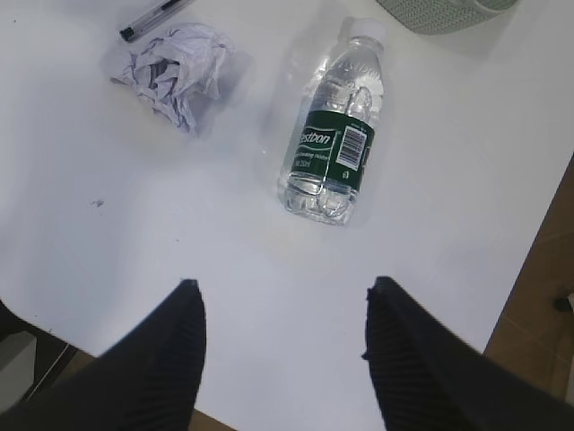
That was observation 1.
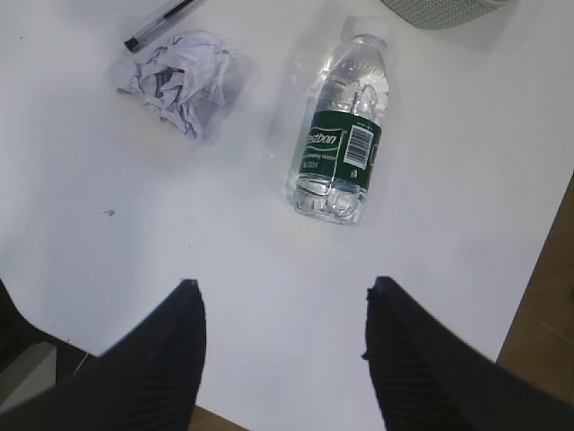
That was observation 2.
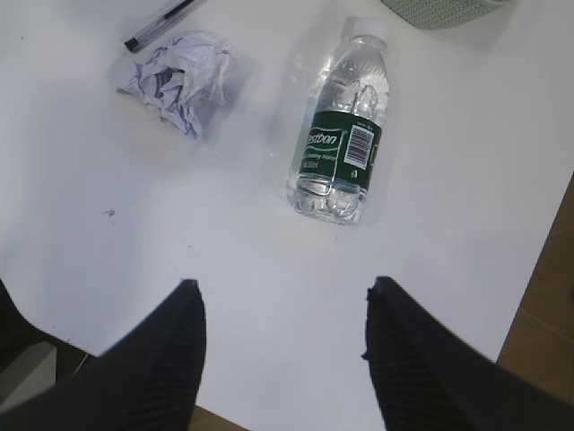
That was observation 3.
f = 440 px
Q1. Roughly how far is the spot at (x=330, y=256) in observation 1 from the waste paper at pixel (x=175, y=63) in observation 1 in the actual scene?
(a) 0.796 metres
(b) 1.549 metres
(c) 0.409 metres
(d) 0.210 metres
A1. d

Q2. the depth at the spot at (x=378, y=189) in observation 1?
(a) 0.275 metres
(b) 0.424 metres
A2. b

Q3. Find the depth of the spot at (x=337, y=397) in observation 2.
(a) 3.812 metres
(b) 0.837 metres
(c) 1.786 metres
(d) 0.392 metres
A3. d

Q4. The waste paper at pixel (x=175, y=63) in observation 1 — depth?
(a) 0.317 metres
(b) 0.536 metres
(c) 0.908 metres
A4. a

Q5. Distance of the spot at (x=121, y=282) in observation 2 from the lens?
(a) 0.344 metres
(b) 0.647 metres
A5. a

